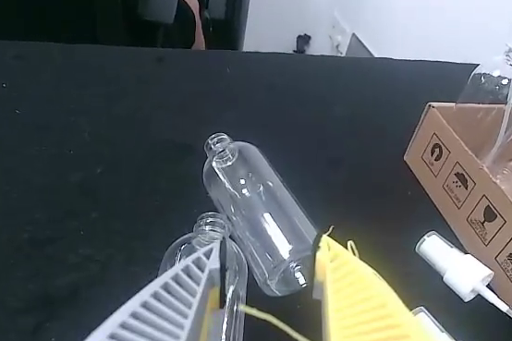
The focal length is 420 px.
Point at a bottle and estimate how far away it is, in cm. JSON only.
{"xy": [275, 234], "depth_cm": 21.2}
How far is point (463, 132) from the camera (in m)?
0.30
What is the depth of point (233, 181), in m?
0.23
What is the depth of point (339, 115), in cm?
36.4
